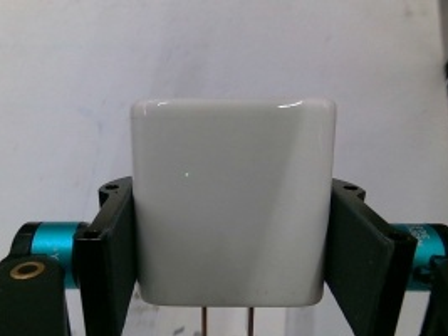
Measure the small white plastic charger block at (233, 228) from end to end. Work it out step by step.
Real size ≈ 5.3 cm
Edges: (233, 101), (233, 306)
Size in the image = 306 − 101 = 205 px
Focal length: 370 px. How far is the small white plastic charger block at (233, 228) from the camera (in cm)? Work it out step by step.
Distance from the camera = focal length × real size / size in the image = 370 × 5.3 / 205 = 9.6 cm
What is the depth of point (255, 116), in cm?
8.7
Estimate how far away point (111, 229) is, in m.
0.078
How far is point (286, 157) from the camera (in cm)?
8.9
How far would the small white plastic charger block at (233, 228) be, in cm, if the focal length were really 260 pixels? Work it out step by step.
Distance from the camera = focal length × real size / size in the image = 260 × 5.3 / 205 = 6.7 cm
